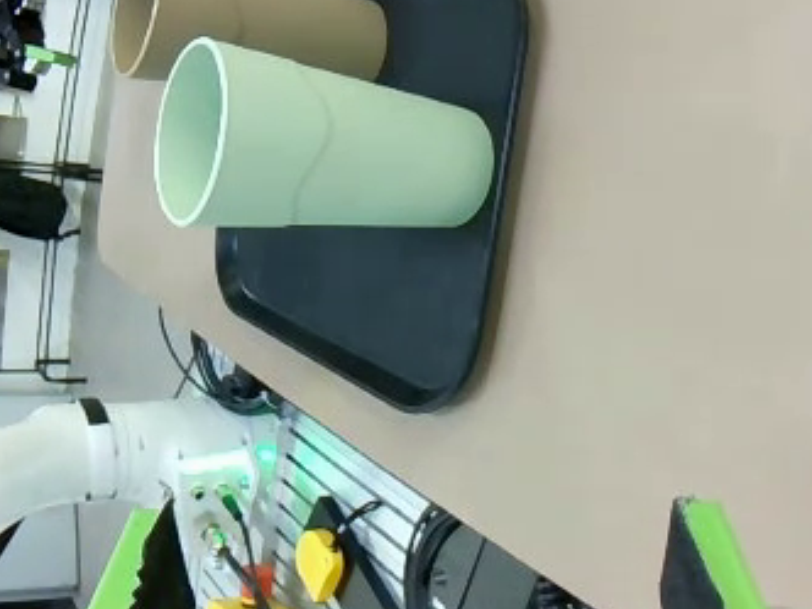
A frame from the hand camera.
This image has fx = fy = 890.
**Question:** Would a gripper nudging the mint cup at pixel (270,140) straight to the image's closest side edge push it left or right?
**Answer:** Left

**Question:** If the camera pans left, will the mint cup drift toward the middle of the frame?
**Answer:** Yes

